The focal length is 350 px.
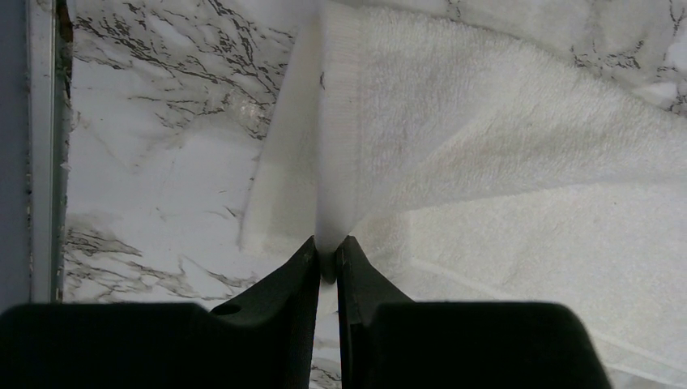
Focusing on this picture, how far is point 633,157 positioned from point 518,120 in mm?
63

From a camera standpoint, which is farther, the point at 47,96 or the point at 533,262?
the point at 533,262

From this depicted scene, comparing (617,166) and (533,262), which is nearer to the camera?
(617,166)

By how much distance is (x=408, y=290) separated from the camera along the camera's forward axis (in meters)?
0.216

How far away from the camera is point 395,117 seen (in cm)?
16.0

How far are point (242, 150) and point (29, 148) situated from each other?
12.5cm

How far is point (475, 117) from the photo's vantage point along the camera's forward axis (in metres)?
0.161

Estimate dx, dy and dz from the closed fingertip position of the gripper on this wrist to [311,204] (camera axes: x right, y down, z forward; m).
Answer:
(-0.012, -0.015, 0.042)

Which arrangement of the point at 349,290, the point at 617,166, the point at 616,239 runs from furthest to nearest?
the point at 616,239 → the point at 617,166 → the point at 349,290

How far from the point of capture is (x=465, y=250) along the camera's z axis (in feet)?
0.667

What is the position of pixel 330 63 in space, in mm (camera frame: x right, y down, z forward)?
(-7, -58, 149)

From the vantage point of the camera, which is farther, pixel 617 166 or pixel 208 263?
pixel 208 263

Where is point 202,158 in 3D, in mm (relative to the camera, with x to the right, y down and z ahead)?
(-72, -20, 175)

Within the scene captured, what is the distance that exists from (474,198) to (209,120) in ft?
0.456

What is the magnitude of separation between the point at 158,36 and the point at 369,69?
0.293 feet

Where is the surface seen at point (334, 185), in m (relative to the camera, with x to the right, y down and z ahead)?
(-0.006, -0.006, 0.171)

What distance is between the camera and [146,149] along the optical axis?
0.171 m

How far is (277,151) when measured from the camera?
0.174 metres

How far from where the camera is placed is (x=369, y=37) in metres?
0.146

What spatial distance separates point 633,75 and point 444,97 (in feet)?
0.300

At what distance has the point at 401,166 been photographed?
0.171m

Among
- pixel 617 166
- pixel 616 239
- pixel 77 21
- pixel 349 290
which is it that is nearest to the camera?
pixel 349 290

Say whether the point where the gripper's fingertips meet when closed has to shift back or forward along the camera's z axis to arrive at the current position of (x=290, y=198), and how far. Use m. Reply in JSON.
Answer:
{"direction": "forward", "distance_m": 0.039}

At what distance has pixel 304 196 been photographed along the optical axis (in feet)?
0.616

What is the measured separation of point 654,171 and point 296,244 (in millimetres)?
192

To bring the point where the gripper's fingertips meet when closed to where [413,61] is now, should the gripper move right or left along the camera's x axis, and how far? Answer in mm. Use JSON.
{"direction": "right", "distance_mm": 36}

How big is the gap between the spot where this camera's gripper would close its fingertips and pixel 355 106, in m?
0.062
